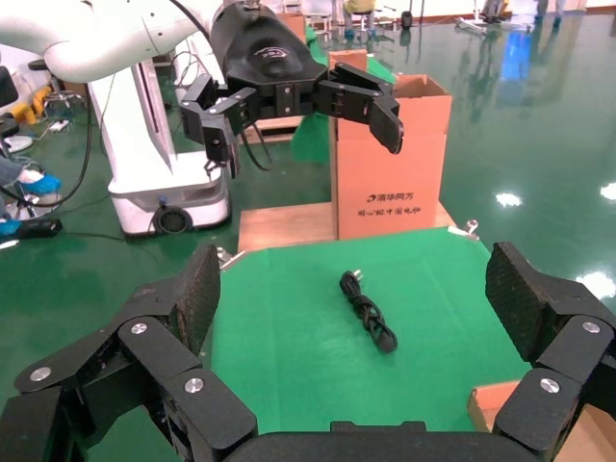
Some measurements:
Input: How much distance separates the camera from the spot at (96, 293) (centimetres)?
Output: Approx. 166.1 cm.
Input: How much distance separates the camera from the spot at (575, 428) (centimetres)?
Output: Approx. 56.9 cm.
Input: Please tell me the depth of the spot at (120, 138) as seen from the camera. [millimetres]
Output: Approx. 1683 mm.
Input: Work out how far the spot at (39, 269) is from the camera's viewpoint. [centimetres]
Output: Approx. 180.8 cm.
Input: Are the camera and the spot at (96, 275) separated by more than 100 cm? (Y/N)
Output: Y.
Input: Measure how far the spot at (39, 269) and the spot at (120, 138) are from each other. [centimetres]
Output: Approx. 67.0 cm.
